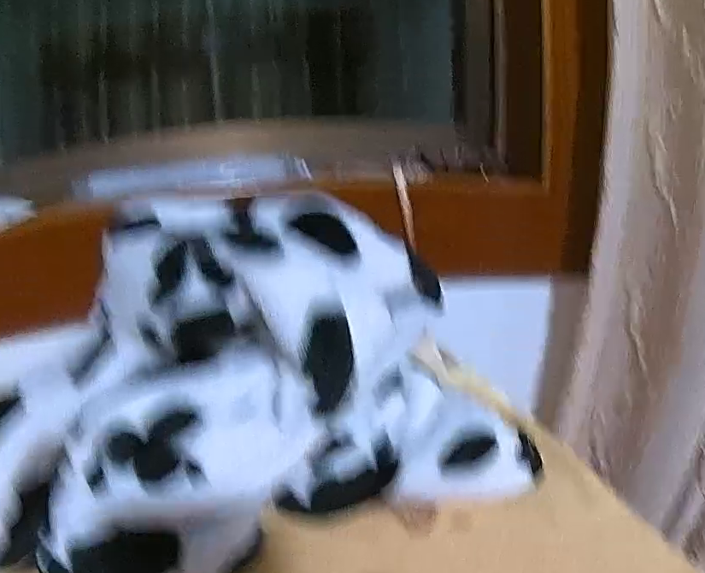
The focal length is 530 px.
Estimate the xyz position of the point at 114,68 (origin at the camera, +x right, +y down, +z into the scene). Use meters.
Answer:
(-0.275, -0.281, 0.562)

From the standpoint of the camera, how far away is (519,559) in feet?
0.78

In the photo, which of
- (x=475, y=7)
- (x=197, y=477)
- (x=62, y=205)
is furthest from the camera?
(x=475, y=7)

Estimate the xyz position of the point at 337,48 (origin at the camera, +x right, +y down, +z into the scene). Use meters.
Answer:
(-0.018, -0.308, 0.629)

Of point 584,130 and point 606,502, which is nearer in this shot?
point 606,502

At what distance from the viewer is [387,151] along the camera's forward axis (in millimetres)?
607

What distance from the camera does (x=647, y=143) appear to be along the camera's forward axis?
54.4 cm

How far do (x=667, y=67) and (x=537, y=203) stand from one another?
0.807ft

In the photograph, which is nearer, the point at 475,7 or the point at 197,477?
the point at 197,477

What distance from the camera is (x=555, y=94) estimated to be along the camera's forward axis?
56.9 cm

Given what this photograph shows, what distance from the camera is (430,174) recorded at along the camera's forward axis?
0.56 meters

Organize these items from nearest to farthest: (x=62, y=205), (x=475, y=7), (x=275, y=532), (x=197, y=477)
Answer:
(x=197, y=477), (x=275, y=532), (x=62, y=205), (x=475, y=7)

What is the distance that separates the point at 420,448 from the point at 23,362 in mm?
433

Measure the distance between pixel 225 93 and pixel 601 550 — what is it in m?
0.60

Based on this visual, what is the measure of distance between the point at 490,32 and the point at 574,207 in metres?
0.26

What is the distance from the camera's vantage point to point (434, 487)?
0.29 m

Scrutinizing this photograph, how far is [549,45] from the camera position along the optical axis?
55.4 centimetres

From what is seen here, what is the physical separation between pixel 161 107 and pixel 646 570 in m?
0.64

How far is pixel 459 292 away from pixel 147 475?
1.524 ft

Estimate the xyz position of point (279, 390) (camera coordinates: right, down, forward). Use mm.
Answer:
(-30, 42, 214)

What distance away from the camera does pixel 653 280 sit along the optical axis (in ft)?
1.89

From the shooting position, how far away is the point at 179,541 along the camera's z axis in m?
0.23

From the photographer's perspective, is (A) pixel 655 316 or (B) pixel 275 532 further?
(A) pixel 655 316
